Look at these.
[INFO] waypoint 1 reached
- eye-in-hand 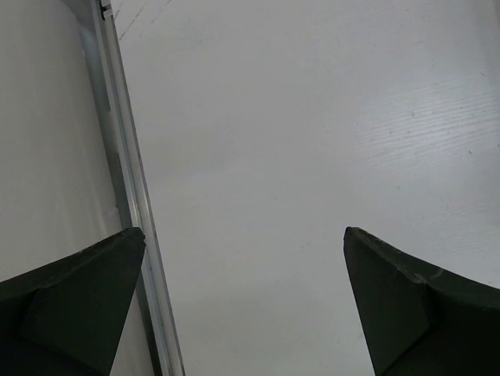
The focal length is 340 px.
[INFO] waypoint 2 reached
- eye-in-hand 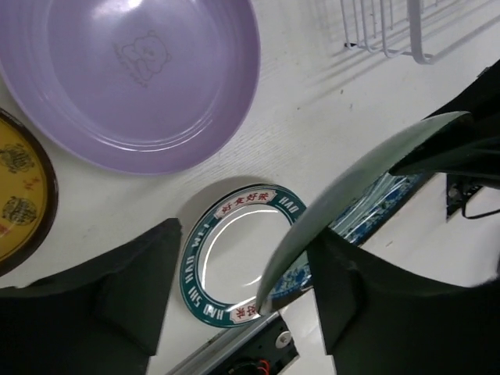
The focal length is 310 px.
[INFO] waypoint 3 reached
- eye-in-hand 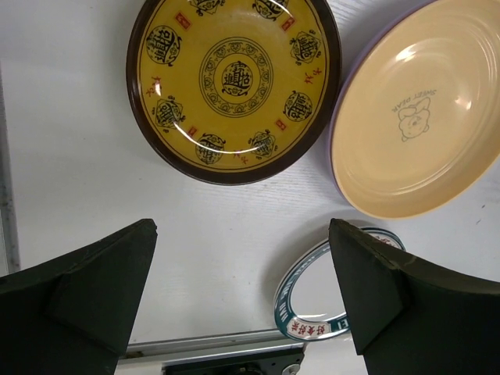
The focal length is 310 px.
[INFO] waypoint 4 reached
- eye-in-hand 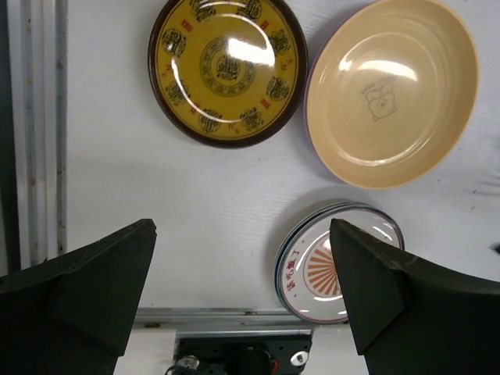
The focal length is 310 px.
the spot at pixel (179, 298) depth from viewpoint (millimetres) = 390
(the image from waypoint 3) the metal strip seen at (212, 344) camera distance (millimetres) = 381
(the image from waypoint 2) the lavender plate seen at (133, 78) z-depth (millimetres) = 252
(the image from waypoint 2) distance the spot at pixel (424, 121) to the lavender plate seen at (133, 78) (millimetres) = 221
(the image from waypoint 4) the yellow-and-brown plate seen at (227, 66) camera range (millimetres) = 293
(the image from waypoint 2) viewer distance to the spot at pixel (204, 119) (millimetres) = 292
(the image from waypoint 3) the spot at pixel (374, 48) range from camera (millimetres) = 220
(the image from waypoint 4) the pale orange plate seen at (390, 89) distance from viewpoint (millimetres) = 350
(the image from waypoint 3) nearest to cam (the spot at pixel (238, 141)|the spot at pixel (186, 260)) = spot at pixel (238, 141)
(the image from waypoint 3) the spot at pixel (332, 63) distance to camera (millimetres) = 225
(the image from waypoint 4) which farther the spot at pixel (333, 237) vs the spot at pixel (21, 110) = spot at pixel (21, 110)
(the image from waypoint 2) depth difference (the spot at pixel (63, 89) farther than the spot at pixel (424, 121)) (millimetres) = 98
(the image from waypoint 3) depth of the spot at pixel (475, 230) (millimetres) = 435
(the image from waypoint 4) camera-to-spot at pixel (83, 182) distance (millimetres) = 315
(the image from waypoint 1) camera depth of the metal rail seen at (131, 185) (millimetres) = 517
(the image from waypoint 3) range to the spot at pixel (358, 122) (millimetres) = 272
